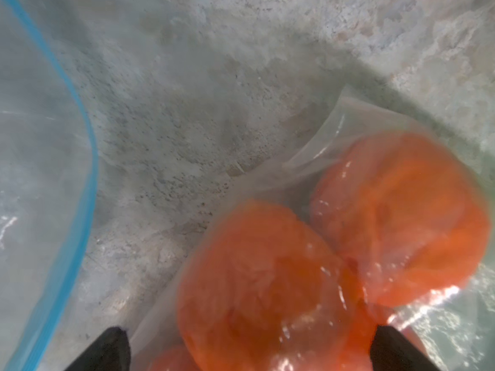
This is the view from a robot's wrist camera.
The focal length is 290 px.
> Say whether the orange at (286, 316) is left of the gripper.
Nope.
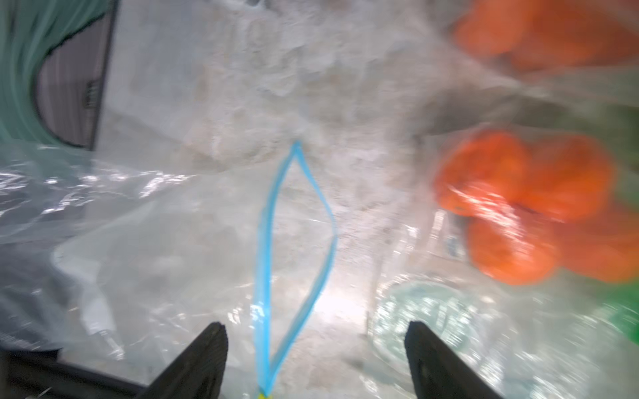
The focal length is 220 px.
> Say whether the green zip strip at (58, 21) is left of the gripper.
Yep.
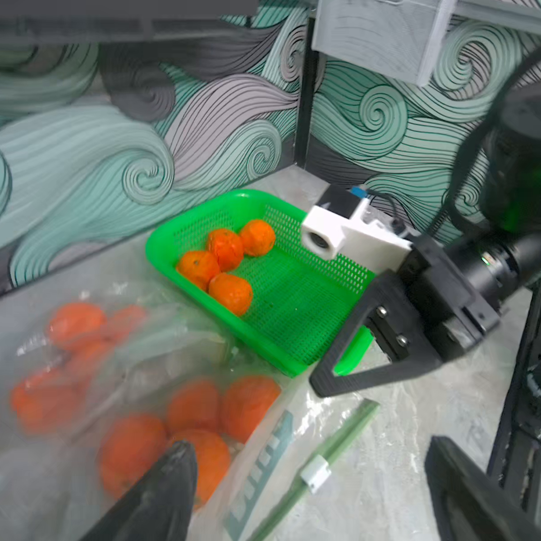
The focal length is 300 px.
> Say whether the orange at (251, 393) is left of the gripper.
Yep.
